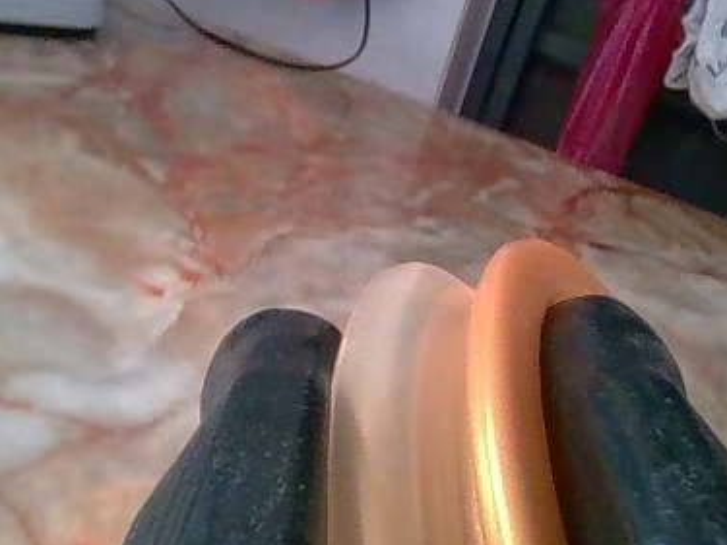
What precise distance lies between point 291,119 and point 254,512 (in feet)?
1.808

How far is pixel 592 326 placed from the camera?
0.086 m

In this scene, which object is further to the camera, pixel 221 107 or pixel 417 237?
pixel 221 107

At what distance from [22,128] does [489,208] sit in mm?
303

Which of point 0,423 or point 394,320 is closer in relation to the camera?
point 394,320

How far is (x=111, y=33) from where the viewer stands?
655 mm

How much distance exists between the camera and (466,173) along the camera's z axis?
0.601 metres

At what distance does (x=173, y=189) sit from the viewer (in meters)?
0.436

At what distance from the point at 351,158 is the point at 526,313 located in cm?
47.7

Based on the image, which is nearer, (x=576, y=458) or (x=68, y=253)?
(x=576, y=458)

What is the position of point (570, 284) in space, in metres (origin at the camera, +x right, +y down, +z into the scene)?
(0.028, 0.002, 0.105)

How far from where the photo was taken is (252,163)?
500 millimetres

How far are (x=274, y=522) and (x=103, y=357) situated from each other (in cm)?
25.3

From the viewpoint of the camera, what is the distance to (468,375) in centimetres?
8.0

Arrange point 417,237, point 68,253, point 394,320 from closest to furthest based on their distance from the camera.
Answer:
point 394,320 → point 68,253 → point 417,237

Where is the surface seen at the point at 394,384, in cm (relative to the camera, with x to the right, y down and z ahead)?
(0.3, 1.2, 8.2)

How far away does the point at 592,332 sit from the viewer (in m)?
0.085

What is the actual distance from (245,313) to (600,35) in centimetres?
55.7

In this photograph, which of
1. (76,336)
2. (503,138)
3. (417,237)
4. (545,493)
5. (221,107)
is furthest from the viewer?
(503,138)

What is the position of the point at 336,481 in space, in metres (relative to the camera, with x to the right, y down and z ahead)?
(-0.003, 0.021, 0.078)

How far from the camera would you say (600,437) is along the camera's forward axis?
0.227ft

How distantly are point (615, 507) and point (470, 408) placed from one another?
0.057 feet

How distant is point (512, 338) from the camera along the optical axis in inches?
3.25
